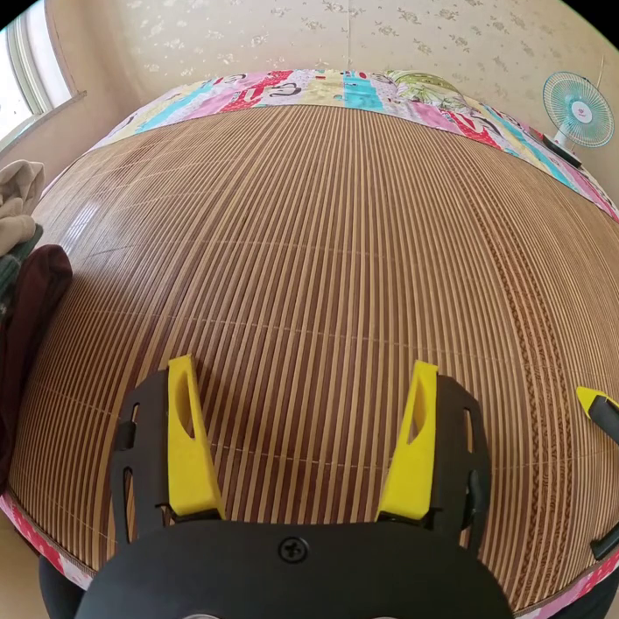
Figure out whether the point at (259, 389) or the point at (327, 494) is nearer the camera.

Looks like the point at (327, 494).

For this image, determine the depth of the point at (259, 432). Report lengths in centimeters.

Roughly 14.9 cm from the viewpoint.

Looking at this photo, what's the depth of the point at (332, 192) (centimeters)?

29.8 cm or so.

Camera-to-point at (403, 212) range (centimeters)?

About 28.2 cm from the camera.

